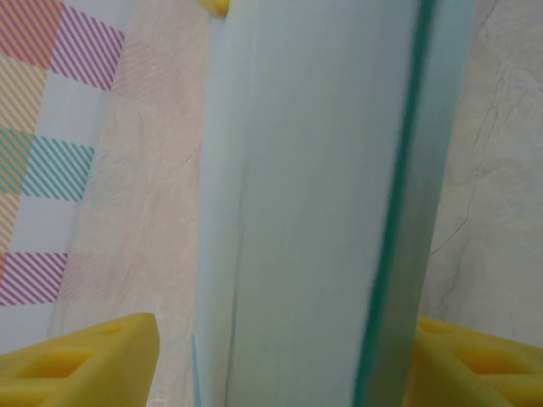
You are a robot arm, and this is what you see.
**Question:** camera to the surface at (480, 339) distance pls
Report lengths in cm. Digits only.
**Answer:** 7.2

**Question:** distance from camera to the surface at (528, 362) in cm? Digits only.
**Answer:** 6.3

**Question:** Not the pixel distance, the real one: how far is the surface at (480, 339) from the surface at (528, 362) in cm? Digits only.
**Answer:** 0.9

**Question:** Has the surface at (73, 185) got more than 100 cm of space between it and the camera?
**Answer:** no

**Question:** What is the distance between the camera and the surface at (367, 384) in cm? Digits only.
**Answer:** 7.5

